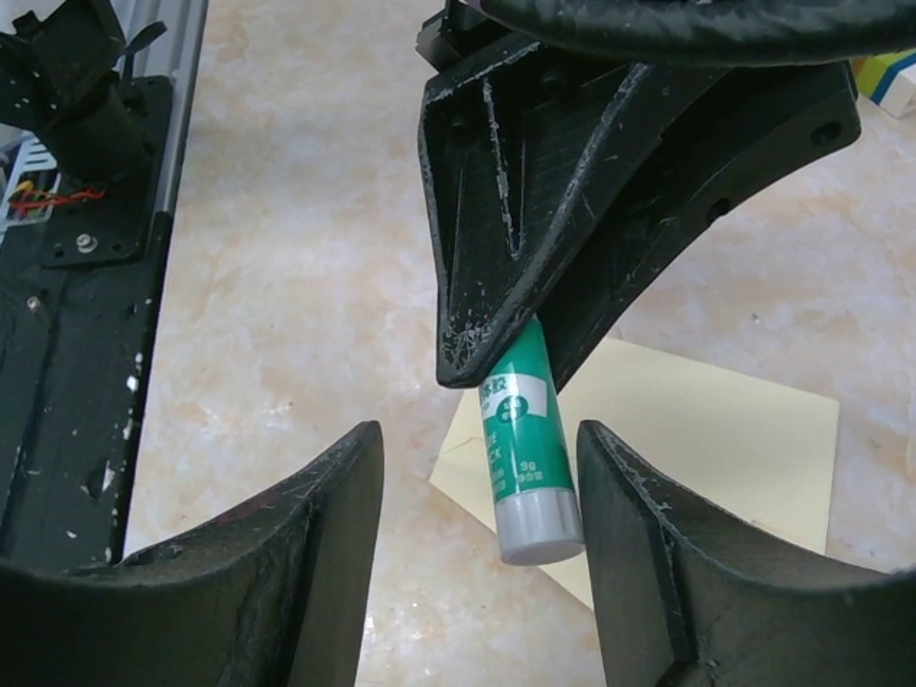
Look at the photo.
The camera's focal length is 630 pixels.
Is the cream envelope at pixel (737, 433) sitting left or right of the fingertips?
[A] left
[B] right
[B] right
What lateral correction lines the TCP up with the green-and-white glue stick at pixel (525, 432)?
right: 1.0 cm
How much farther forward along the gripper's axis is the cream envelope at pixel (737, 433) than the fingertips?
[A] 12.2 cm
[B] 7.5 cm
[A] 12.2 cm
